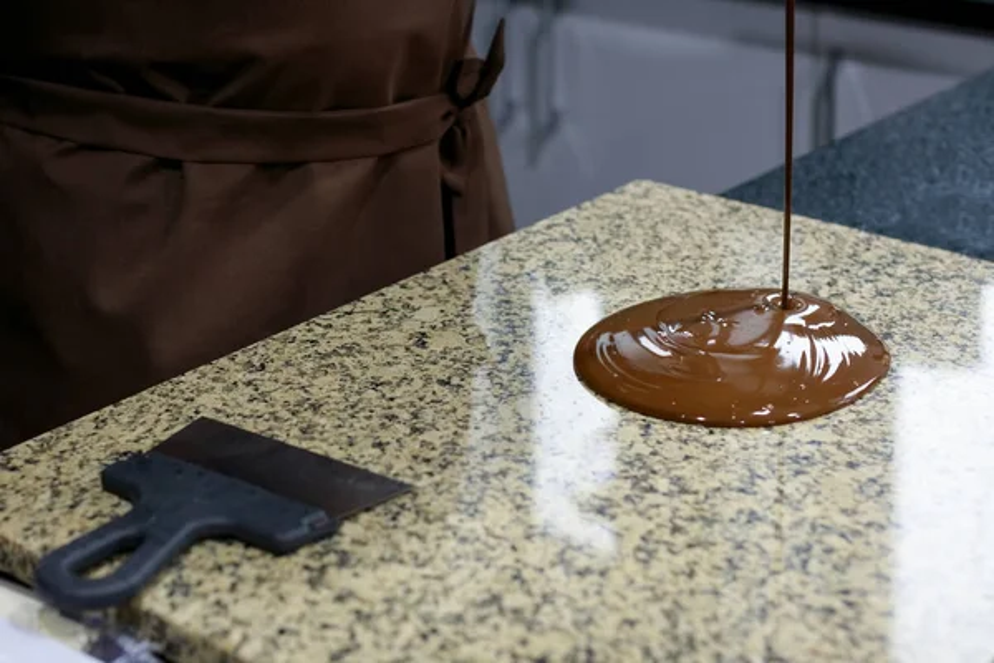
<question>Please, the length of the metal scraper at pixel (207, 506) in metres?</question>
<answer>0.25</answer>
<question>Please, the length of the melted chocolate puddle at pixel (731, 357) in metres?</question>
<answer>0.23</answer>
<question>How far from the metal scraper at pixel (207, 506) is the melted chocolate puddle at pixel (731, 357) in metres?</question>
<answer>0.41</answer>
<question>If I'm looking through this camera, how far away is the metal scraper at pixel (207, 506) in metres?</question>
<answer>1.41</answer>
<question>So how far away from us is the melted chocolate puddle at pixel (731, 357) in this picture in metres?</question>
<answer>1.57</answer>
